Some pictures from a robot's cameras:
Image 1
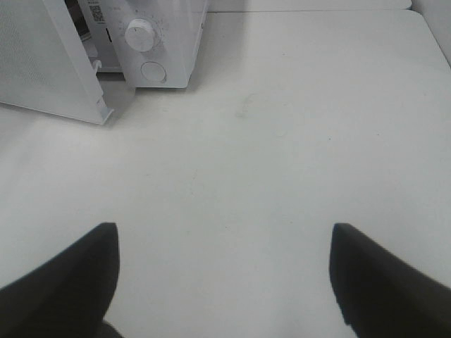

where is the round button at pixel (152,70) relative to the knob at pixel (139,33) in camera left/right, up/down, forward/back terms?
right by 0.2 cm; down by 3.1 cm; forward by 6.4 cm
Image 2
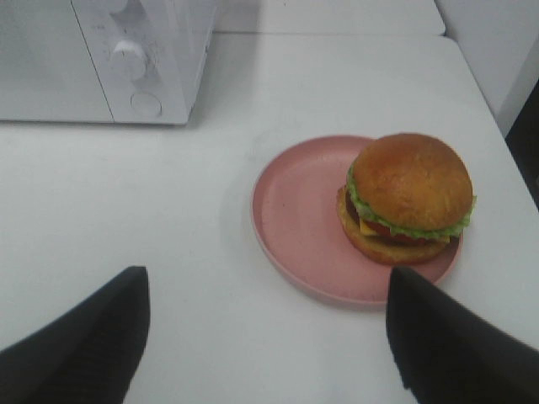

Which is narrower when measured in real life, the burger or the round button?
the round button
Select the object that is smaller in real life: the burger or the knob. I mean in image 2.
the knob
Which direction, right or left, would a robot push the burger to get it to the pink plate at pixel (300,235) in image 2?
left
